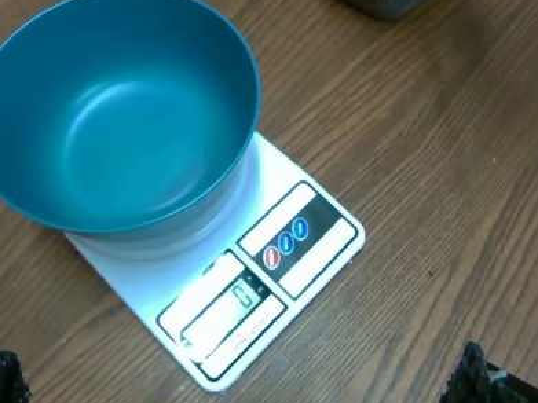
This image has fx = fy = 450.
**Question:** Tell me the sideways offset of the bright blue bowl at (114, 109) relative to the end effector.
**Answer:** 9.4 cm left

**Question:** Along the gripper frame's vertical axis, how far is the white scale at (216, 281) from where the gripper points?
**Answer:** 9.4 cm down

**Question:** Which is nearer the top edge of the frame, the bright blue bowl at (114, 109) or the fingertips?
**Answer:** the bright blue bowl at (114, 109)

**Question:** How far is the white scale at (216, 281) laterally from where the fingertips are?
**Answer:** 1.8 cm left

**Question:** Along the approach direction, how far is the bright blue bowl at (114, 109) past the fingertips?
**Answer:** 25.6 cm

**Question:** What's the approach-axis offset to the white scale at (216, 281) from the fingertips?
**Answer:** 17.7 cm

